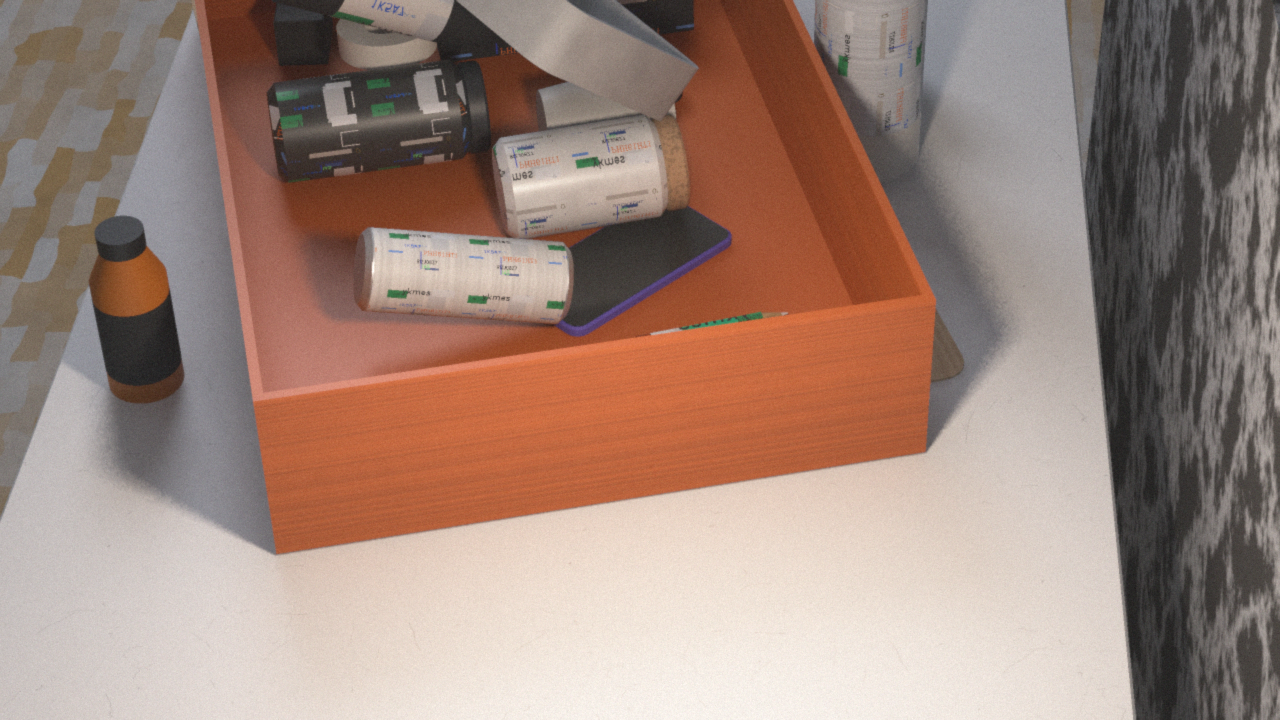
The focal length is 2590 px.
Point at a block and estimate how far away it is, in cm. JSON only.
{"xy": [302, 36], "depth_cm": 191.7}
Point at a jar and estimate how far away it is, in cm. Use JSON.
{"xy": [590, 175], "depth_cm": 171.4}
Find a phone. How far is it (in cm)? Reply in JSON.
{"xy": [636, 264], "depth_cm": 172.8}
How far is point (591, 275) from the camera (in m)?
1.72
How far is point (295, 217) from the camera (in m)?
1.79
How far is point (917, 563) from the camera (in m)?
1.52
